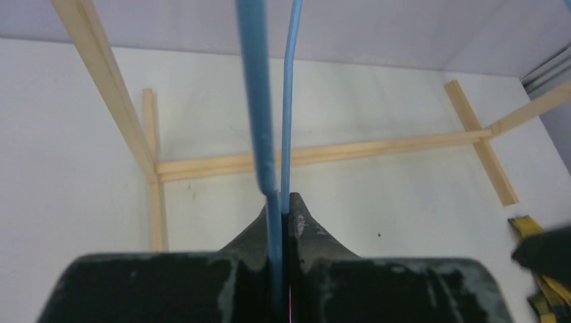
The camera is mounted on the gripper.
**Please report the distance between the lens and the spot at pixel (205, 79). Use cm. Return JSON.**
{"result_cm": 48.2}

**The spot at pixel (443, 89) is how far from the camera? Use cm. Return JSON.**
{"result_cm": 61.5}

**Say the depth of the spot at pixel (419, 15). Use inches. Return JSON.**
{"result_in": 19.6}

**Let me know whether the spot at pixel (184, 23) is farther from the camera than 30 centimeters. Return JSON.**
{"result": true}

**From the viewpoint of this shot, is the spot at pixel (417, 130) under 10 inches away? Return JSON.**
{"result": false}

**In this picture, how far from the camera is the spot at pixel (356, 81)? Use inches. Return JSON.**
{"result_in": 22.1}

